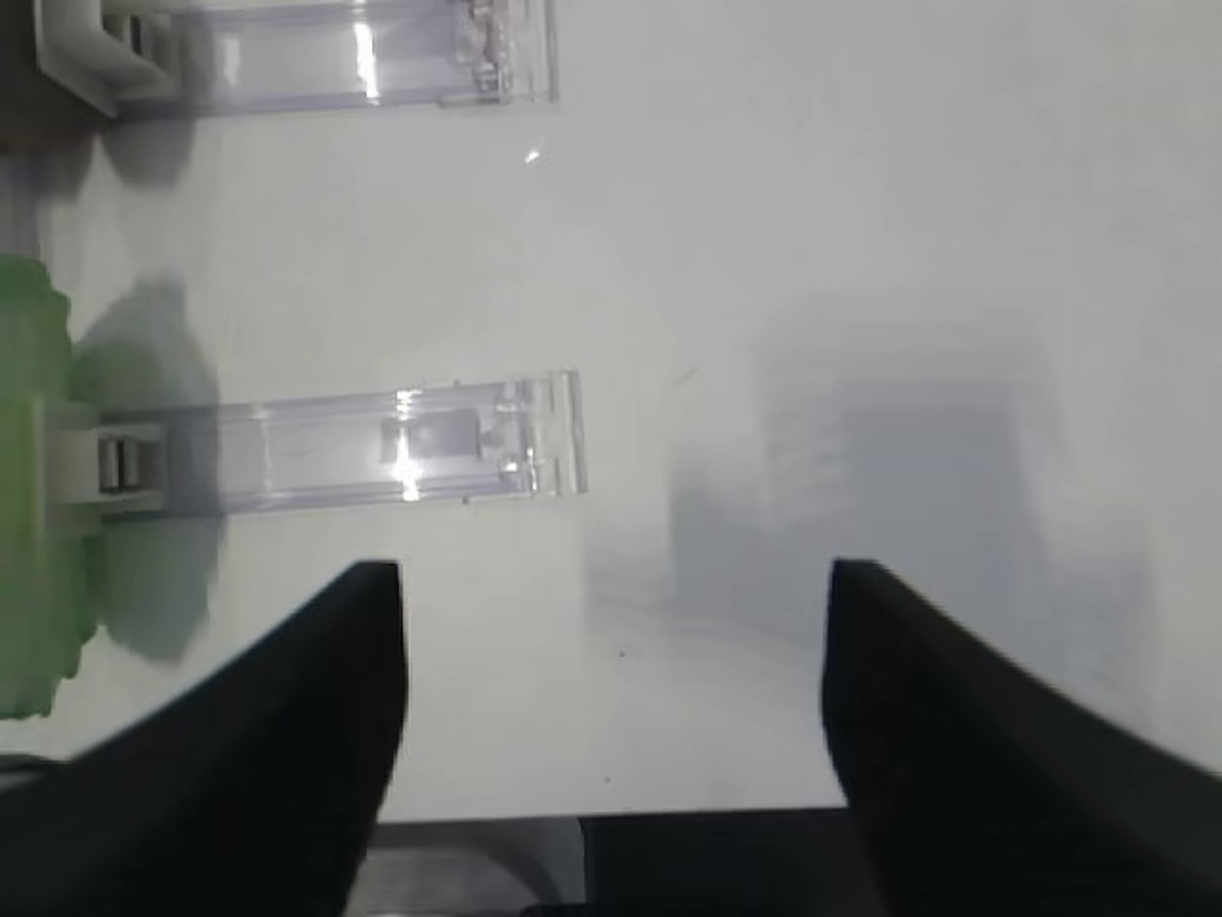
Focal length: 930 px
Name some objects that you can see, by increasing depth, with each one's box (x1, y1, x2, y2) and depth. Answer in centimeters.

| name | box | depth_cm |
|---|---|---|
| green plastic object | [0, 254, 97, 718] | 25.1 |
| white plastic clip | [42, 403, 166, 537] | 25.4 |
| brown object | [0, 0, 107, 155] | 25.6 |
| white plastic clip | [34, 0, 178, 118] | 27.1 |
| clear plastic strip | [103, 373, 586, 518] | 29.1 |
| clear plastic strip | [120, 0, 556, 118] | 29.9 |

